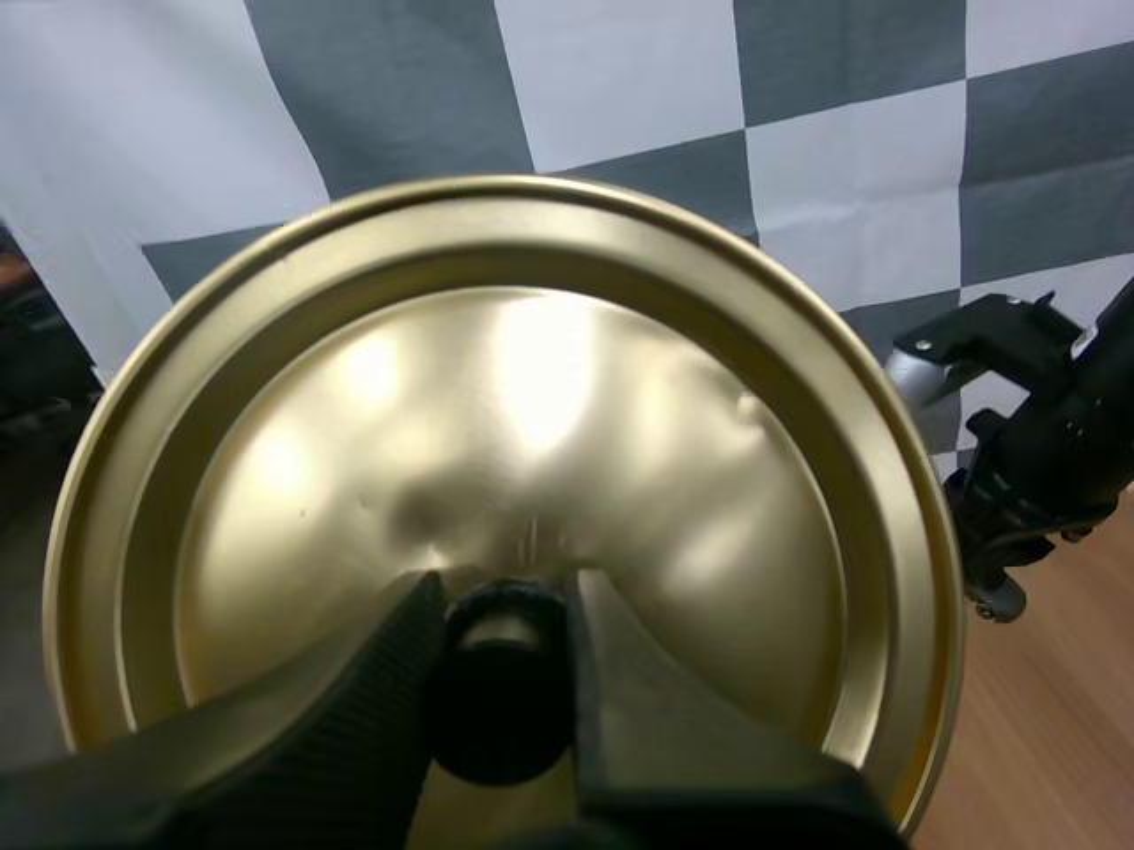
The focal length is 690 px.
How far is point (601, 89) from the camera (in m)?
0.489
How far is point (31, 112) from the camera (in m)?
0.470
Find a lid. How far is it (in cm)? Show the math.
Pixel: (479, 379)
Edges: (83, 440), (948, 523)
Apparent span = √((948 - 83)² + (523 - 440)²) = 869 px
Real span ≈ 16.7 cm
Distance = focal length · real span / apparent span = 690 · 16.7 / 869 = 13.3 cm
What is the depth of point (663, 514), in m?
0.141
